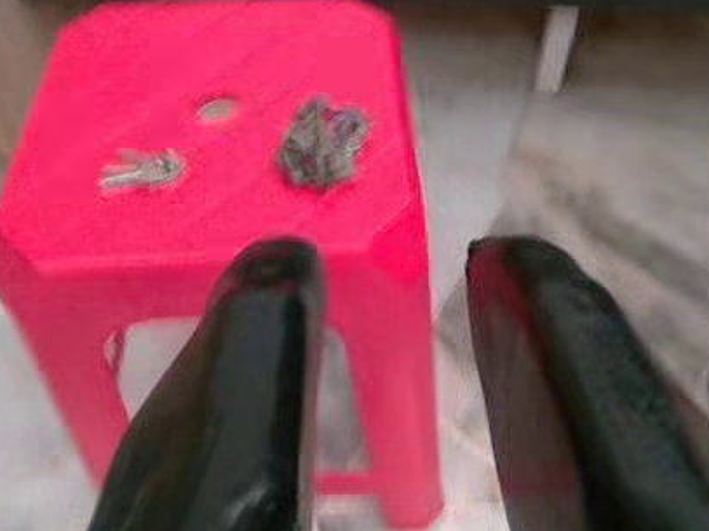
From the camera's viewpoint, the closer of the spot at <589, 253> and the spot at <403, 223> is the spot at <403, 223>.
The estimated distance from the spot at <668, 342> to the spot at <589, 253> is 0.151 m.
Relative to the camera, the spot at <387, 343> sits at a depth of 0.458 m.
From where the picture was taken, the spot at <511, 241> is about 0.088 m away.
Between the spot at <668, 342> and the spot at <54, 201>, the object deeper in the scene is the spot at <668, 342>.
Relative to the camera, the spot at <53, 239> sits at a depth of 0.408 m.
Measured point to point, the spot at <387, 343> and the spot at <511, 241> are 0.374 m apart.
